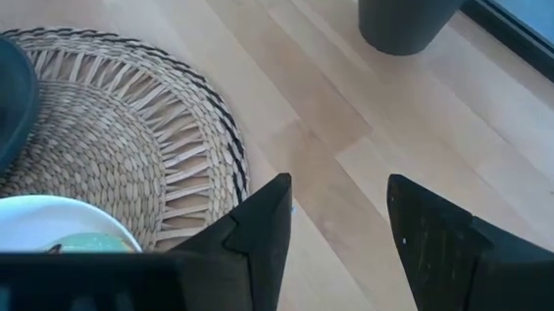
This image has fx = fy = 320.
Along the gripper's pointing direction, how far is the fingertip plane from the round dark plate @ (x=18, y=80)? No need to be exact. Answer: About 17 cm.
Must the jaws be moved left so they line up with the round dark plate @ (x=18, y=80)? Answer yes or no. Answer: Yes.
